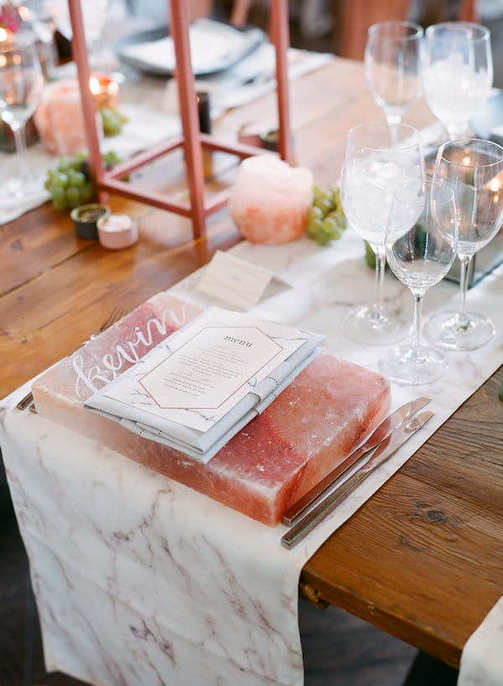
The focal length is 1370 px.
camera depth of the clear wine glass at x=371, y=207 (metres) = 1.2
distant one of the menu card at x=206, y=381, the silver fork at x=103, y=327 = silver fork
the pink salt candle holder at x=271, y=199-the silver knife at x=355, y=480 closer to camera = silver knife
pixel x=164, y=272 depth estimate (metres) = 1.4
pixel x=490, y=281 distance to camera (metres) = 1.3
